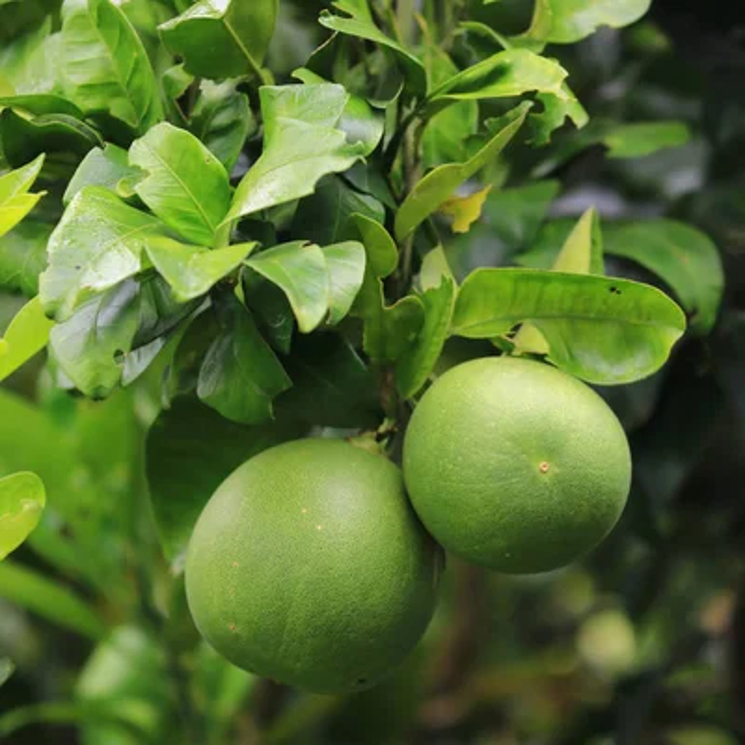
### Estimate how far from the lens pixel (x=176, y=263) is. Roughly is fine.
69 cm.

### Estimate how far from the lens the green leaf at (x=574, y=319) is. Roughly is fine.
78 cm.

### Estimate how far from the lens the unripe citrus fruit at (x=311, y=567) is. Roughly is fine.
74 cm.

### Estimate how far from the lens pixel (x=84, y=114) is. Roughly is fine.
79 cm.

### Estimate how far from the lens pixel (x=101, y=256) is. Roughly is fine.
69 cm.

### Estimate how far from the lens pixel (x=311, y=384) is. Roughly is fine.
80 cm.

